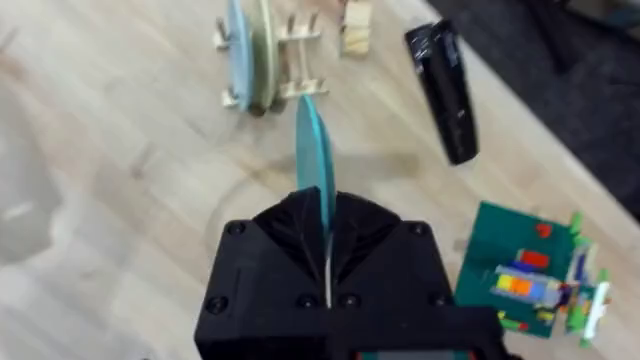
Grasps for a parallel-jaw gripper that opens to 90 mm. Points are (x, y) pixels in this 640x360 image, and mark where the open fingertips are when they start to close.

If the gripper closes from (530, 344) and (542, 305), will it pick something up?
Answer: No

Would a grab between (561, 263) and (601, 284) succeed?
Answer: Yes

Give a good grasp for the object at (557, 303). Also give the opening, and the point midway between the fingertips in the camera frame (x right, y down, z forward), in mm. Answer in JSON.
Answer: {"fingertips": [[519, 303], [533, 266]], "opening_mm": 49, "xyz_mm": [254, 139, 459]}

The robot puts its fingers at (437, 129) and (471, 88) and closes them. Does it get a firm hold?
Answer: Yes

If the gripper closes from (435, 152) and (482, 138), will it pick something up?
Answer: No

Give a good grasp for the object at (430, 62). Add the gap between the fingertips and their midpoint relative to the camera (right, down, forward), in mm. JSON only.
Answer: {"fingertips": [[421, 90], [473, 83]], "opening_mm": 70, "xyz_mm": [152, -109, 453]}

